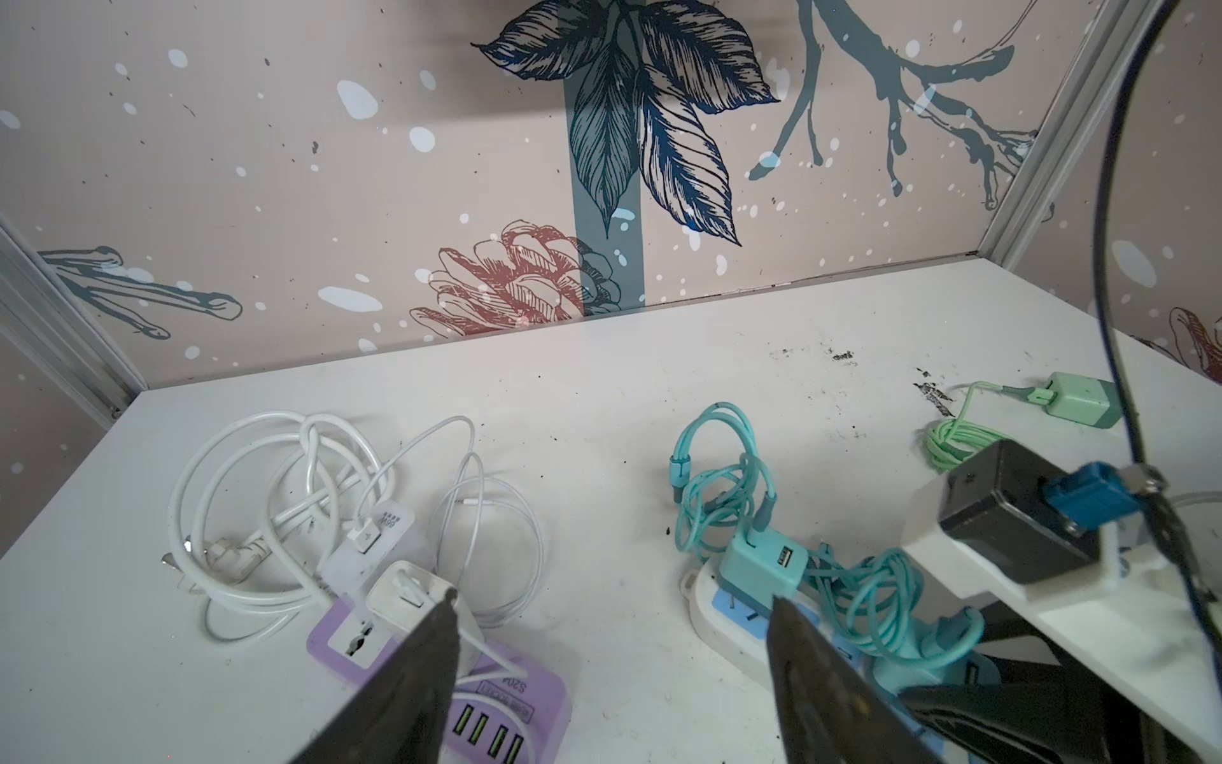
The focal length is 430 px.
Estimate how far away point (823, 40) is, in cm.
47.4
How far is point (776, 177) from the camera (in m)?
0.553
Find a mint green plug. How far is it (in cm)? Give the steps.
Pixel: (1084, 402)
Opposite edges: (1078, 422), (1088, 377)
Span in the image = √((1088 − 1078)² + (422 − 377)²) = 46 px
Real span ≈ 4.2 cm
Distance from the camera = focal length × real span ÷ span in the image = 430 × 4.2 ÷ 46 = 39.3 cm
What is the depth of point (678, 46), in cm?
44.9
